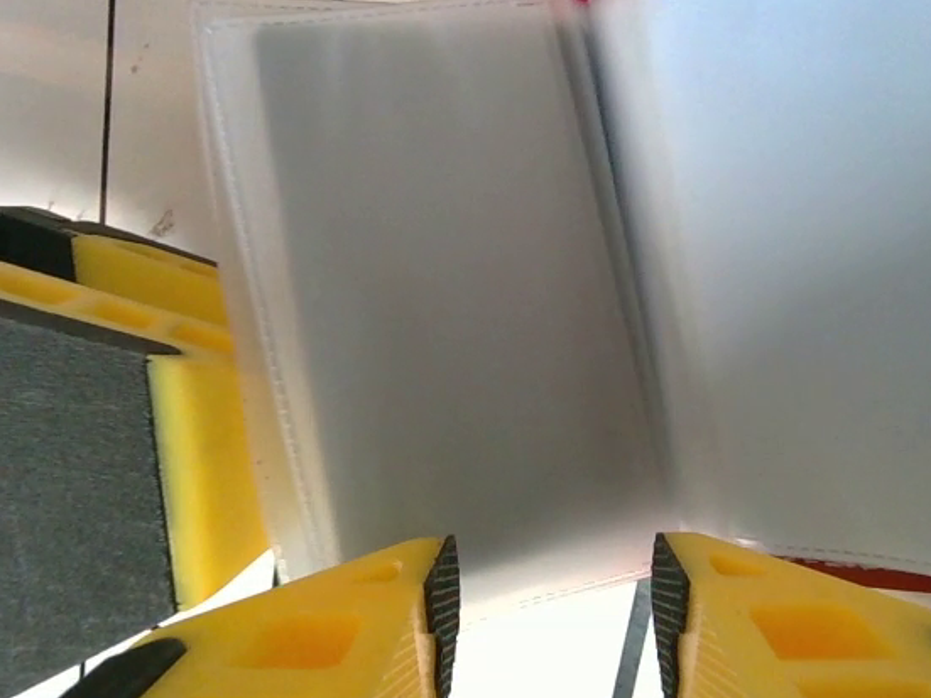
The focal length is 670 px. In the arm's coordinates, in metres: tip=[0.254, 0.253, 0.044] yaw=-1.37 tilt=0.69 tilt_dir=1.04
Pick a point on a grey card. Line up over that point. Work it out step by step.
Grey card: pixel (440, 301)
Going straight down, the gripper lands at: (644, 511)
Offset right in the image ≈ -0.022 m
Offset up in the image ≈ 0.038 m
Image right, in the arm's axes = (cos(yaw), sin(yaw)) = (cos(-1.37), sin(-1.37)) = (0.199, -0.980)
Image up, in the arm's axes = (-sin(yaw), cos(yaw)) = (0.980, 0.199)
Move = offset right * image right + offset up * image up = -0.022 * (0.199, -0.980) + 0.038 * (0.980, 0.199) = (0.033, 0.029) m
New position = tip + move = (0.254, 0.253) + (0.033, 0.029) = (0.287, 0.282) m
Length of the move = sqrt(0.033^2 + 0.029^2) = 0.044 m
Lined up before moving (within 0.02 m)? 0.044 >= 0.02, so no
